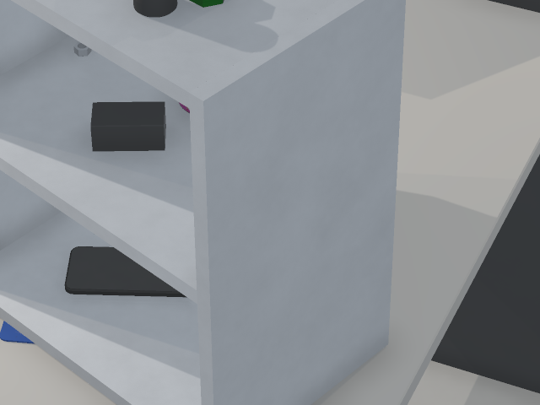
d(the box seen at [128, 126], the surface at [150, 251]):
0.15 meters
distance between the surface at [286, 264] and the surface at [92, 332]:
0.31 meters
depth of the box seen at [128, 126]:
1.91 meters
